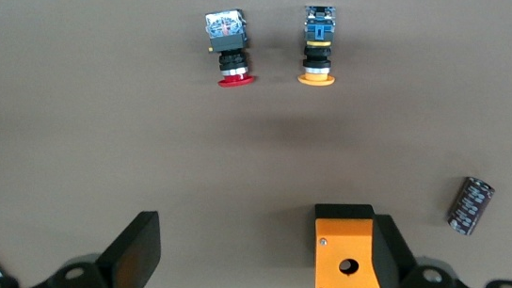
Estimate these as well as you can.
The sideways correction needed to align the end effector with the orange box at (345, 262) is 7.1 cm right.
The horizontal offset in the image from the tool tip to the small black cylinder at (471, 206) is 21.9 cm right.
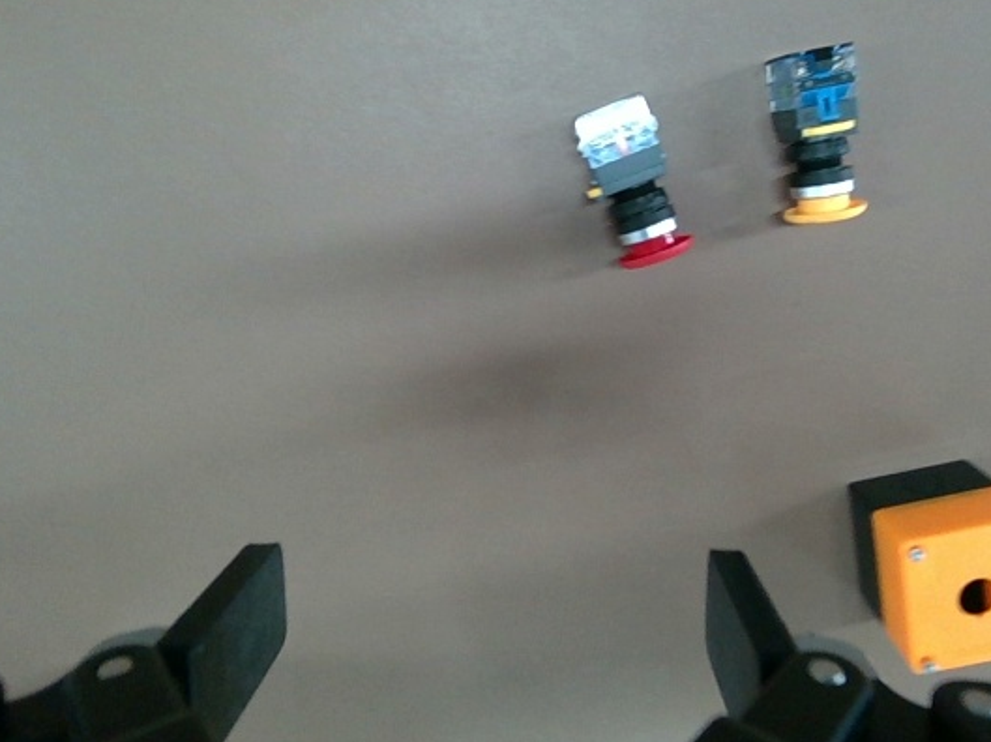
The sideways correction needed to align the end effector with the orange box at (958, 574) is 21.4 cm right.
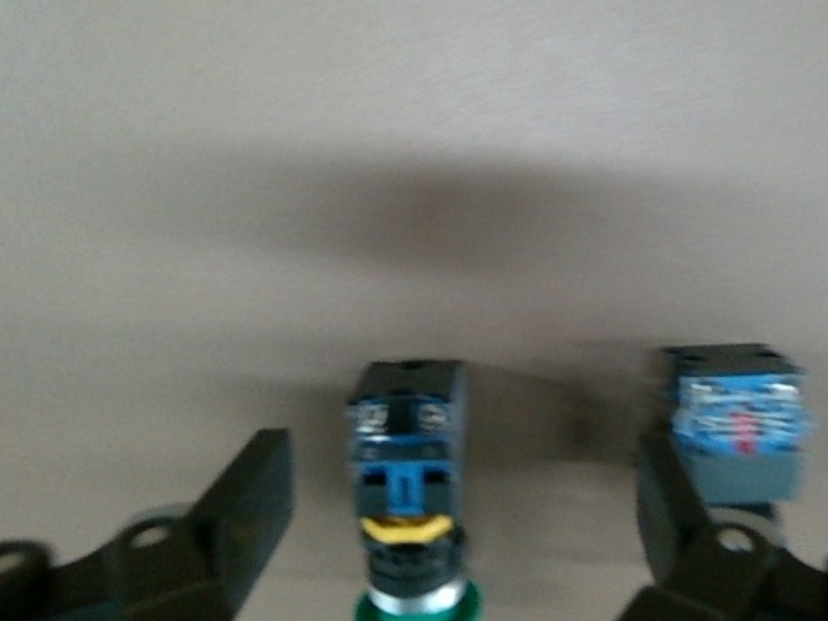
The sideways correction needed to align the end effector with the button at (407, 488) is 1.9 cm left.
